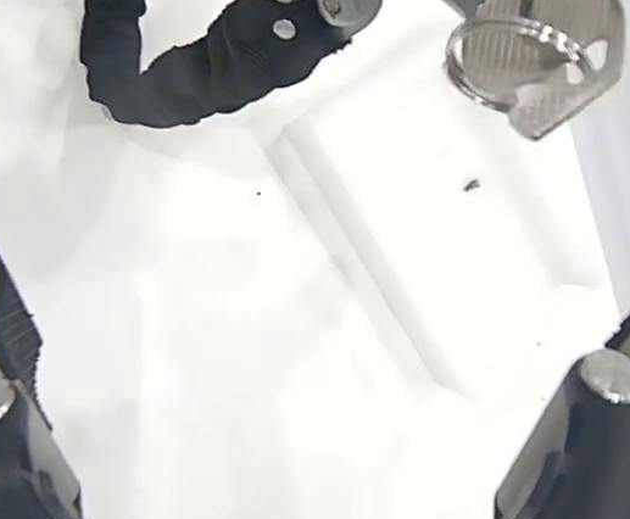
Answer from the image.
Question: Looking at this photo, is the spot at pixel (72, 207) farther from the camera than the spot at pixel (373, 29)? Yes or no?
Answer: no

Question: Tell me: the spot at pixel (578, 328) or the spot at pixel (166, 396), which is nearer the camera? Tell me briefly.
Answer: the spot at pixel (166, 396)

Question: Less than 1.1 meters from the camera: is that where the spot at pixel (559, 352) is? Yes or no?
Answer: yes

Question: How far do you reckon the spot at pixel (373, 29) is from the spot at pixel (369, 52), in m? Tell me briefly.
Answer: 0.018 meters

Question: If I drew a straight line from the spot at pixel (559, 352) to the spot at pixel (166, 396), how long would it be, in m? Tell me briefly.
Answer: Approximately 0.357 meters.

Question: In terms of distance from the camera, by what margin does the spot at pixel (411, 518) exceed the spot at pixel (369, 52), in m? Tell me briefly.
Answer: 0.081 meters more distance.

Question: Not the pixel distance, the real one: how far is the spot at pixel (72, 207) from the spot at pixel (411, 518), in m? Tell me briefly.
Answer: Close to 0.374 meters.

